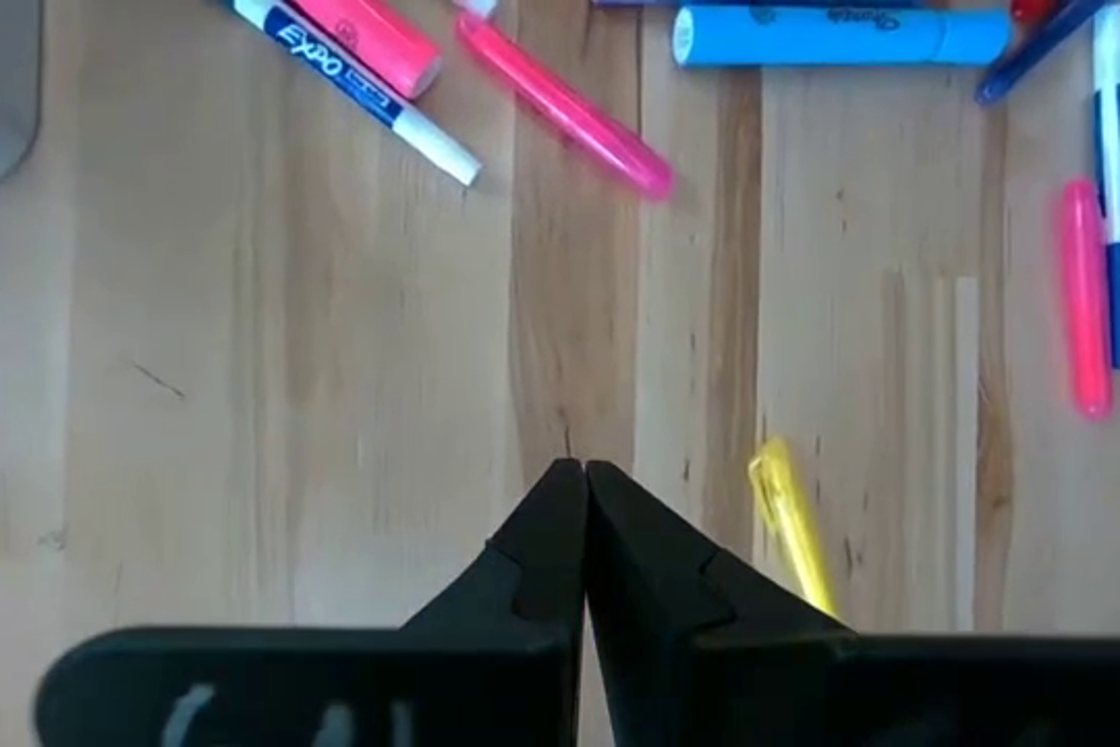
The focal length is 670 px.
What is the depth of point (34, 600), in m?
0.20
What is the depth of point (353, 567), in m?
0.21
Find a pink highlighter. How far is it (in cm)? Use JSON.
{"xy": [1081, 256], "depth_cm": 24.7}
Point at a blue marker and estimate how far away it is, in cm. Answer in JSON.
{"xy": [726, 34], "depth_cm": 21.8}
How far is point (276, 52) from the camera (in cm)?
21.2
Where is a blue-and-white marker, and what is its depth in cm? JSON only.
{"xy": [1114, 123], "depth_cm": 24.7}
